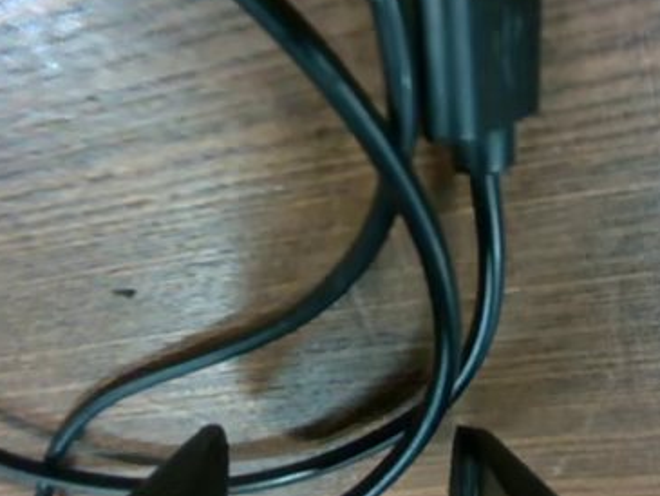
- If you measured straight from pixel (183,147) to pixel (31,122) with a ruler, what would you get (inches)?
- ~0.8 in
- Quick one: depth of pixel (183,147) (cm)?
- About 7.8 cm from the camera.
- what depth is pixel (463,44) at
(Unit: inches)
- 2.4 in.
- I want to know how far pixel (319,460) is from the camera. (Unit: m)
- It's 0.108 m away.
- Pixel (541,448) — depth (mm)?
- 102 mm, roughly.
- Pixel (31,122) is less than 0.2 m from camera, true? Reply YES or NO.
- YES.
